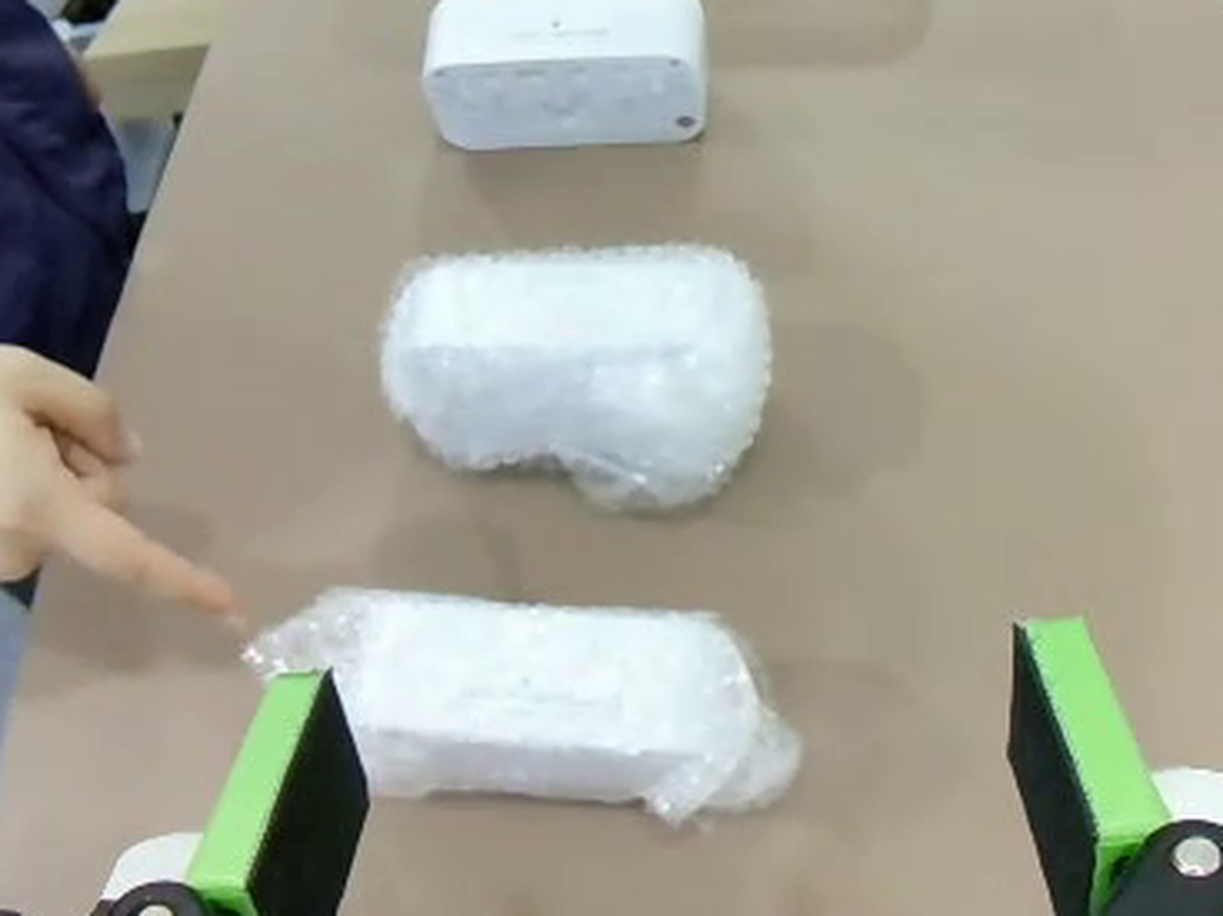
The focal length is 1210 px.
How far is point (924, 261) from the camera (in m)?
0.563
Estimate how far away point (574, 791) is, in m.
0.421
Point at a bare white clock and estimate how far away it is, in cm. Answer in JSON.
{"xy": [561, 68], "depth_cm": 55.6}
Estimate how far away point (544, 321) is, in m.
0.468
